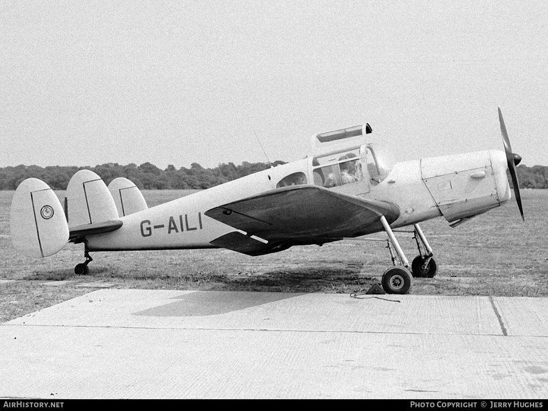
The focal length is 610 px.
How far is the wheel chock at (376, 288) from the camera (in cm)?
798.4
